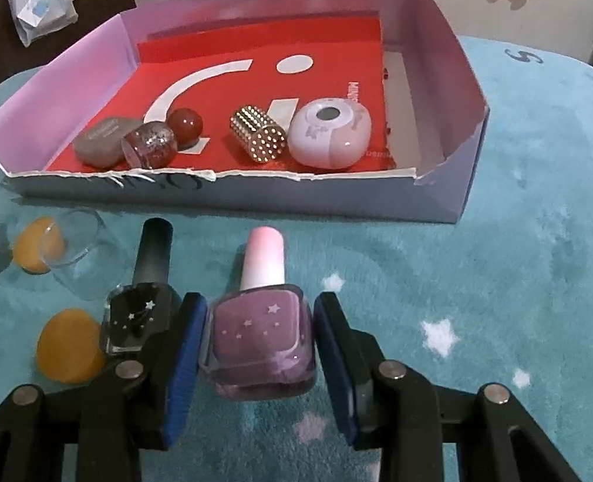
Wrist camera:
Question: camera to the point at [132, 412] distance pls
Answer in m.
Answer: 0.067 m

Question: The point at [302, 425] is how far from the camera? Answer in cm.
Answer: 12.4 cm

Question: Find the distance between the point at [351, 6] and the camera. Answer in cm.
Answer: 27.2 cm

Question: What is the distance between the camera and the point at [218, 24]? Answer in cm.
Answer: 30.2 cm

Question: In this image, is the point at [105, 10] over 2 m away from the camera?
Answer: no

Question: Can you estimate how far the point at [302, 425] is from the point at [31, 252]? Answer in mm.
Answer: 177 mm

